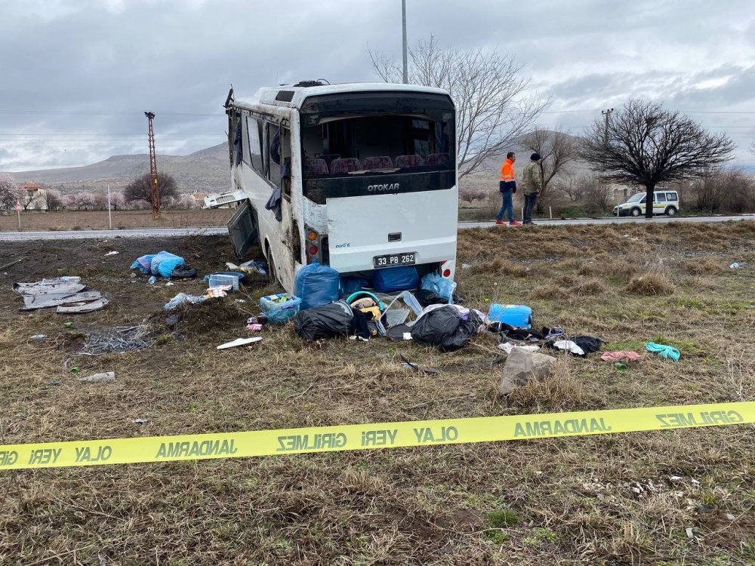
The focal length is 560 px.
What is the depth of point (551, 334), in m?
6.664
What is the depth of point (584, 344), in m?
6.111
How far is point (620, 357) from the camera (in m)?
5.689
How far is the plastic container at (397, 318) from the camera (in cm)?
734.6
